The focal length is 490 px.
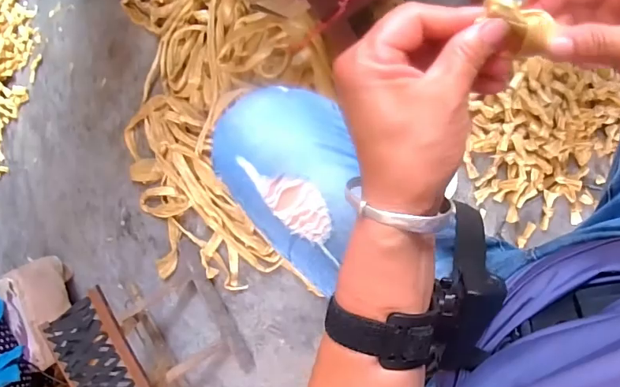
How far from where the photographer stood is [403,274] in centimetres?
24.6

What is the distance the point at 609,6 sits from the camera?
21.8cm

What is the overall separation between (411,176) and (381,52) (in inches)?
2.47

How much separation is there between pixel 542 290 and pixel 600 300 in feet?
0.149

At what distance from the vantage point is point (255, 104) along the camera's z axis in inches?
16.31

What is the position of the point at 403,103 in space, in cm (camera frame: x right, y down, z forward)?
(4.2, -4.3, 22.4)

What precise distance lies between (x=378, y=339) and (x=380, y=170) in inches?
3.68

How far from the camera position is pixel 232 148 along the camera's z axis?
405 millimetres

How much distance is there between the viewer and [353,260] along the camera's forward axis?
10.03 inches

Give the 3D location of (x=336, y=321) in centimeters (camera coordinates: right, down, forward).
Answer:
(1.4, 7.2, 26.8)

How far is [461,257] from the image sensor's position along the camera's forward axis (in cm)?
39.7

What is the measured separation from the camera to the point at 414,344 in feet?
0.830

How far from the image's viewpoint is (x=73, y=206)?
1278mm

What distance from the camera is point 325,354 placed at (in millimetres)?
273

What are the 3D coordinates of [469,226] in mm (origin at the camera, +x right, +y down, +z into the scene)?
(152, 31, 446)
